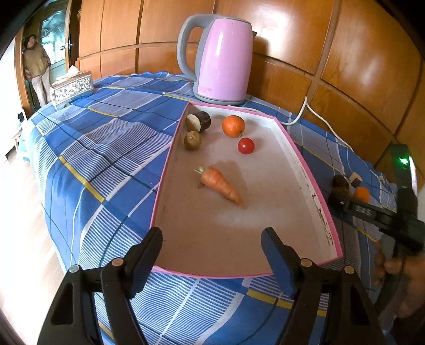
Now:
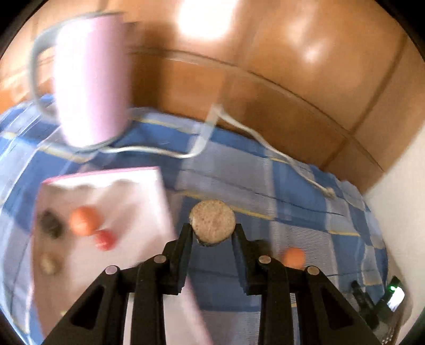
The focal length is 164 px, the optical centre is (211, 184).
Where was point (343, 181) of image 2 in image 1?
[391, 183]
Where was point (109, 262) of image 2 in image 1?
[247, 155]
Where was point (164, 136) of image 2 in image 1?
[269, 112]
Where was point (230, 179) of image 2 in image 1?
[315, 144]
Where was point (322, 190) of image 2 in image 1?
[376, 176]
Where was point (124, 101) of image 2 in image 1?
[246, 80]
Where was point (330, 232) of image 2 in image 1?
[381, 205]
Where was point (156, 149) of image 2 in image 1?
hidden
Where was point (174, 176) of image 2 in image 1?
hidden
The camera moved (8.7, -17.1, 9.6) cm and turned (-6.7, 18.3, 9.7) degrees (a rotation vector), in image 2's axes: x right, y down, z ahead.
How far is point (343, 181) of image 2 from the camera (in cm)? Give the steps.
Match in image 1: (391, 183)
Lens distortion: too large to triangulate
Depth by eye ~ 49.3 cm
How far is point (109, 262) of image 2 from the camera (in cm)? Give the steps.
Match in image 1: (247, 155)
Lens distortion: too large to triangulate
Depth by eye ~ 15.2 cm
